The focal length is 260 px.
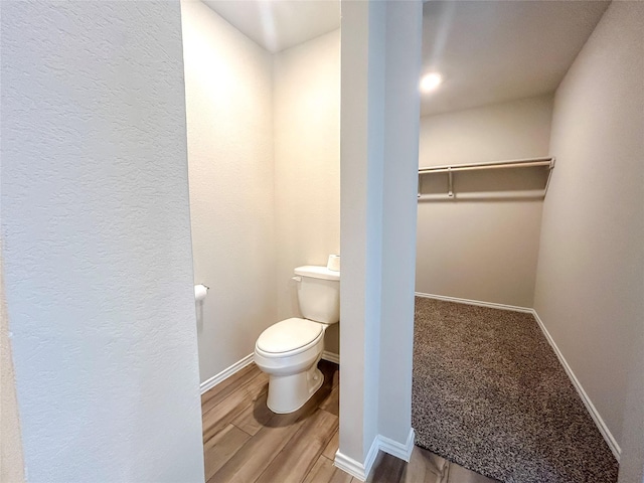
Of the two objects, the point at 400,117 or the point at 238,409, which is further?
the point at 238,409

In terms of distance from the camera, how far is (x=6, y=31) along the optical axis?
314mm

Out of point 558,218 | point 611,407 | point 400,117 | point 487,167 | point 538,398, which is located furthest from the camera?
point 487,167

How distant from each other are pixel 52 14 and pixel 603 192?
2.33m

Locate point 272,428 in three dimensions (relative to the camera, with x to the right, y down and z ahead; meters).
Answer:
(-0.27, 1.00, 1.42)

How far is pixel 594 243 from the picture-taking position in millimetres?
1611

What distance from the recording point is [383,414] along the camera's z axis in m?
1.26

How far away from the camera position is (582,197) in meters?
1.84

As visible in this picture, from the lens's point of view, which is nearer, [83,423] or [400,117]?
[83,423]

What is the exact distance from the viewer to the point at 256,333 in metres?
2.05

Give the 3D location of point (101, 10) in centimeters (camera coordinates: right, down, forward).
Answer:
(-33, -35, 40)

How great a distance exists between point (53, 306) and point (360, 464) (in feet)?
4.26

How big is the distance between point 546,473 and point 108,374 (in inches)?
68.0

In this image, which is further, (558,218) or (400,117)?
(558,218)

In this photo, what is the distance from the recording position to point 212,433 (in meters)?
1.40

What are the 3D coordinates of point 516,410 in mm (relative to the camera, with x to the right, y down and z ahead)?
(1131, 979, 1534)

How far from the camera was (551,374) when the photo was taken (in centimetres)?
188

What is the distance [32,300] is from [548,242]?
132 inches

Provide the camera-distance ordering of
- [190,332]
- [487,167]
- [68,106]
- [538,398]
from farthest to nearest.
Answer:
1. [487,167]
2. [538,398]
3. [190,332]
4. [68,106]

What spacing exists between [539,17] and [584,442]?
95.5 inches

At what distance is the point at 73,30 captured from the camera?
375 mm

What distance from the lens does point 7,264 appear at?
0.33m

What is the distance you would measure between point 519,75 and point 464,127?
784mm
